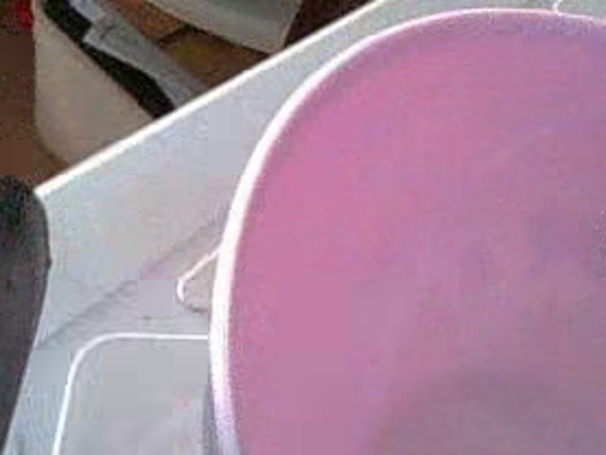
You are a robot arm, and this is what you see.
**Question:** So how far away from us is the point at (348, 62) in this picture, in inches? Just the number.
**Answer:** 4.3

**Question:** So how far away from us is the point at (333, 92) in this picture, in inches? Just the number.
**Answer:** 4.3

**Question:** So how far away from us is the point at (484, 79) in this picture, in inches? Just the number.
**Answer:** 5.3

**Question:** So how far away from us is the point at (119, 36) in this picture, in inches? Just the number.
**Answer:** 31.6

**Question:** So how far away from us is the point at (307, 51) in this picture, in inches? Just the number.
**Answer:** 8.3

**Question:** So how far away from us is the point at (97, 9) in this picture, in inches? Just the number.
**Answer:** 31.9

